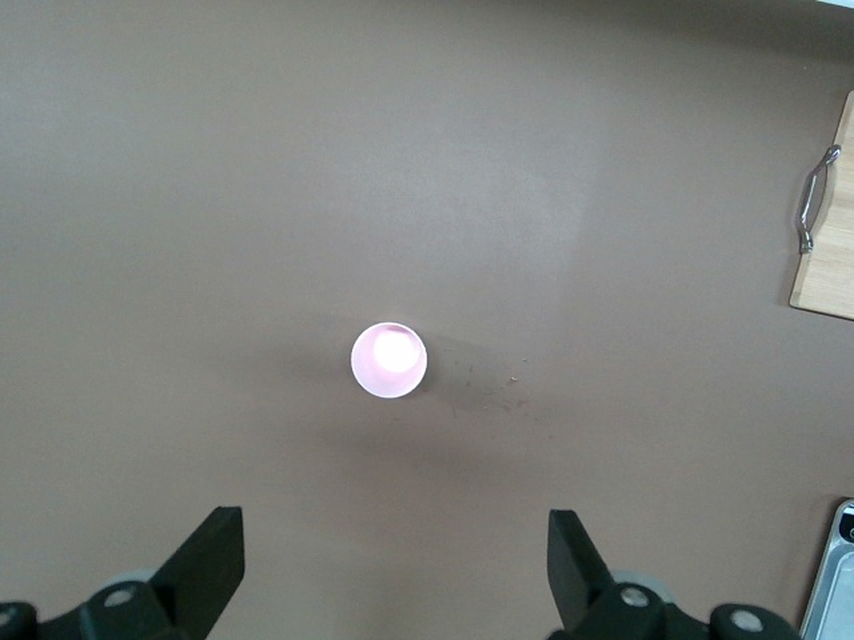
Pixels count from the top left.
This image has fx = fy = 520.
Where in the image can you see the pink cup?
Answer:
<390, 359>
